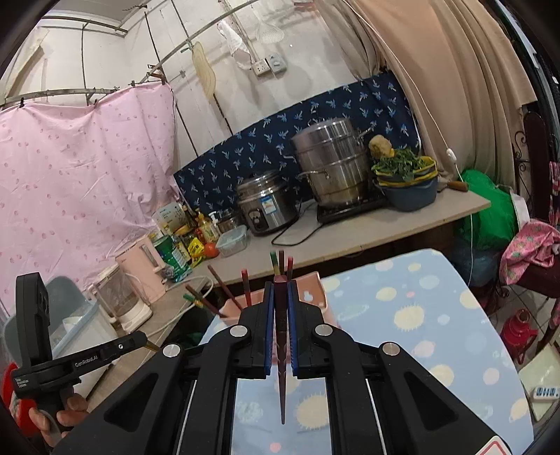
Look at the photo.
Q: Where in the image can you see the pink holder? Format: JSON
A: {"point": [311, 290]}
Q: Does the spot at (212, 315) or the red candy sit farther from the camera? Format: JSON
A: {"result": null}
